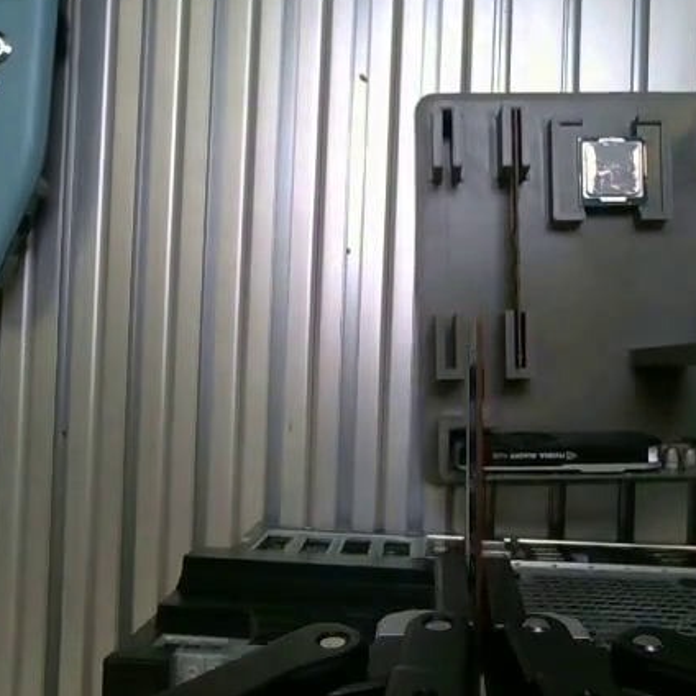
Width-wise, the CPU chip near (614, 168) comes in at 3.5 centimetres.
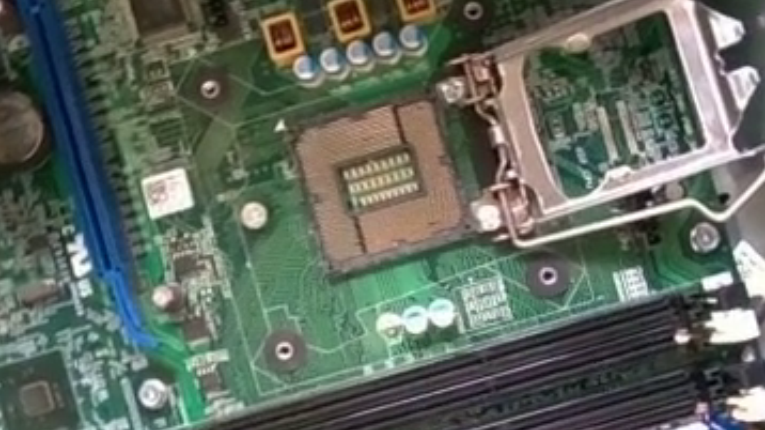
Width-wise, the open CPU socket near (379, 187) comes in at 4.0 centimetres.
